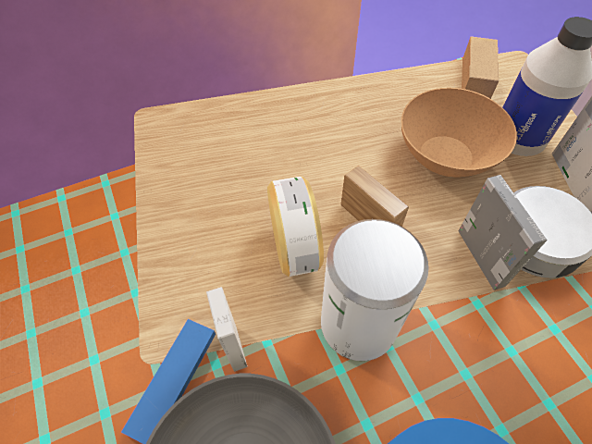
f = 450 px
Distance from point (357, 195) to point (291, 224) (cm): 9.5
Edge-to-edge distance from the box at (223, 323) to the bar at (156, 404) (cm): 0.7
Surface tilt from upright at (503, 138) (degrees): 27
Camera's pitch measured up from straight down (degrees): 33
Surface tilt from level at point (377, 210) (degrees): 89
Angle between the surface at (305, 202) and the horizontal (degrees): 7
